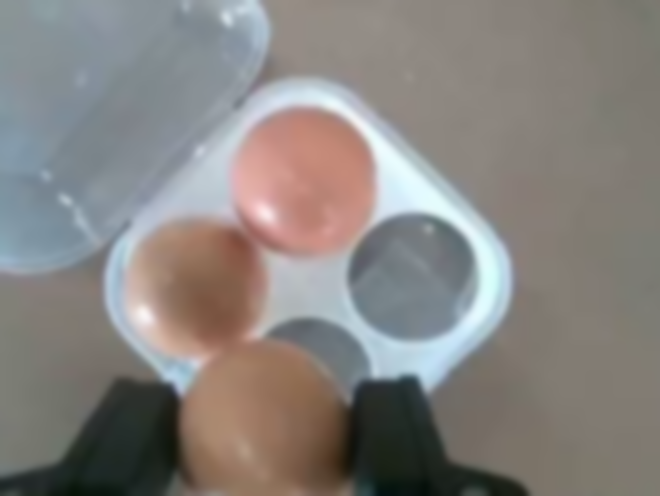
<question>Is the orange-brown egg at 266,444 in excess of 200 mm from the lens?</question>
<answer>No</answer>
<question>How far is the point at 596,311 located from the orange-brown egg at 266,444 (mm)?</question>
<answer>~161 mm</answer>
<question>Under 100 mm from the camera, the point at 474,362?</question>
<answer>No</answer>
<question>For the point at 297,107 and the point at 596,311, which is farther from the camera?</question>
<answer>The point at 596,311</answer>
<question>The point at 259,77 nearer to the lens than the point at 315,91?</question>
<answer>No</answer>
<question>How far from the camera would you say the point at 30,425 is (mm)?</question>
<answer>~254 mm</answer>
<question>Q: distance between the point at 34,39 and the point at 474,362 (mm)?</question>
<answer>~178 mm</answer>
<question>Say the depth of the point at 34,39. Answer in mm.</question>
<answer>~172 mm</answer>
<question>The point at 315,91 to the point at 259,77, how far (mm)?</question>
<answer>~39 mm</answer>
